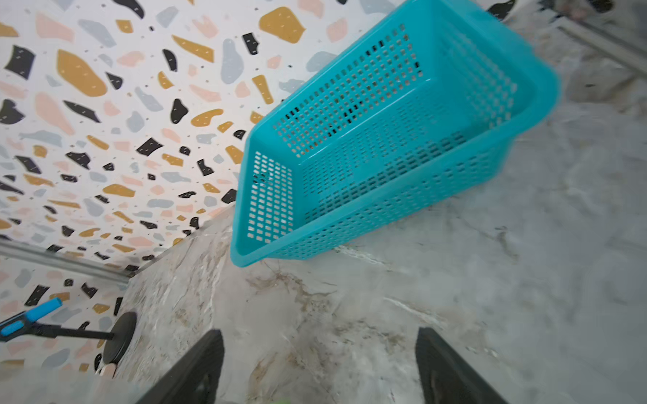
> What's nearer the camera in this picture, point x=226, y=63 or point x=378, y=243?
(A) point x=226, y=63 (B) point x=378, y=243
(B)
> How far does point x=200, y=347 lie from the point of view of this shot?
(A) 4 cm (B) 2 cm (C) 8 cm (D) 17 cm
(C)
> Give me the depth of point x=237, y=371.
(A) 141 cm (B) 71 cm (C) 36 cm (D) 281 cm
(C)
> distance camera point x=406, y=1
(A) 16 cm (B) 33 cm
(B)
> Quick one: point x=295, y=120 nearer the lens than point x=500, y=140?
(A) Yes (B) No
(B)
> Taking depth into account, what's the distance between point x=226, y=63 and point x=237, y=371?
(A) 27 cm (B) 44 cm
(B)
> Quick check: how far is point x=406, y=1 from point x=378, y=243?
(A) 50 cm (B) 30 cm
(B)
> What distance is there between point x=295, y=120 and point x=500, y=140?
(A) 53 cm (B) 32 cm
(B)
